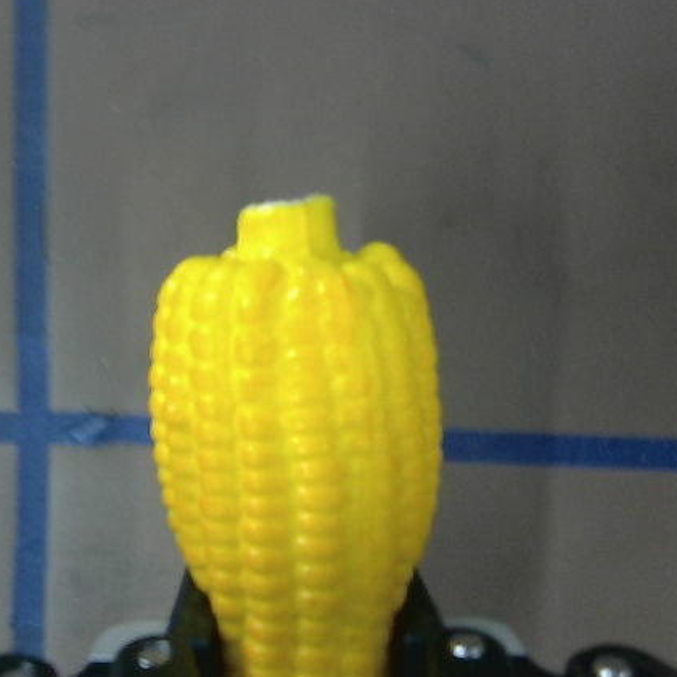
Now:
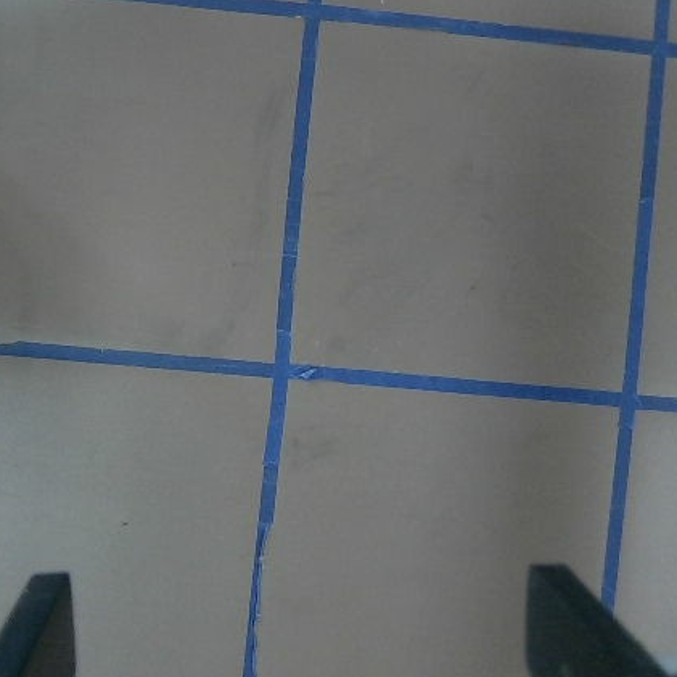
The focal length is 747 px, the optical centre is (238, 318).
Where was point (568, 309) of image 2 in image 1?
[672, 259]
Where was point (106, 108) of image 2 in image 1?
out of view
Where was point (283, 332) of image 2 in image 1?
[32, 341]
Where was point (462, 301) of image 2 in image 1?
[426, 254]
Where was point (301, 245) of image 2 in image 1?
[59, 147]
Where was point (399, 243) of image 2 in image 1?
[277, 131]
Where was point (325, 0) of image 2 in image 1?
out of view
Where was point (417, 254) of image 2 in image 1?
[319, 154]
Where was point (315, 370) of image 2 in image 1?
[107, 422]
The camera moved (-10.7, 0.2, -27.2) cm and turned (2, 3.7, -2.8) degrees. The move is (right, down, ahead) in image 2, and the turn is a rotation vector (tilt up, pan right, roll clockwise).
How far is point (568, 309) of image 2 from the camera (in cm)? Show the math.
In image 1: (672, 259)
Lens distortion: small
Corrected for the turn = (672, 259) rotated by (-2, -3.7, 2.8) degrees = (611, 306)
Disparity in x = 611 - 568 = 43 px
Pixels from centre = 611 - 238 = 373 px
Depth = (focal length × move right - pixels from centre × move ahead) / disparity = (747 × (-10.7) - 373 × (-27.2)) / 43 = (-7992.9 - (-10145.6)) / 43 = 2152.7 / 43 = 50.1 cm
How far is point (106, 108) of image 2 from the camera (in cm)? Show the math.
In image 1: out of view, so can't triangulate
Depth ≈ 48.5 cm
